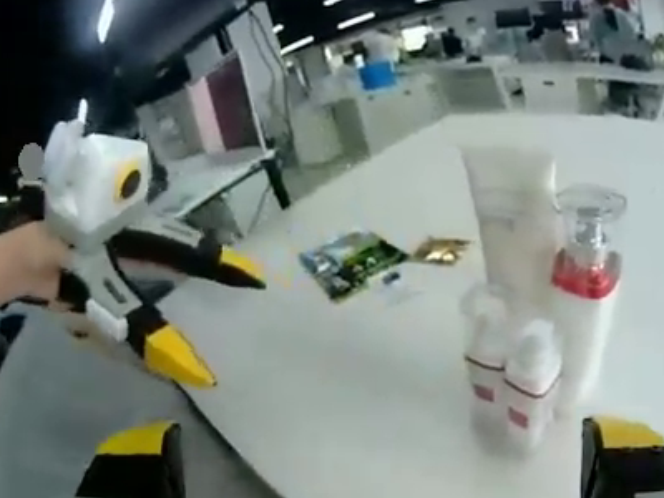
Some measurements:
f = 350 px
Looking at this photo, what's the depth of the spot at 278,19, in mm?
Roughly 4149 mm

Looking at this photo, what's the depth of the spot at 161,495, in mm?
Roughly 64 mm

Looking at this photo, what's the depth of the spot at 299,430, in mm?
Roughly 281 mm

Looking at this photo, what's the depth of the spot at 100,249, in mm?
Roughly 214 mm

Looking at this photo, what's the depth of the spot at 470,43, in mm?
Roughly 3952 mm

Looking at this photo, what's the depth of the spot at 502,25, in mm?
Roughly 3589 mm

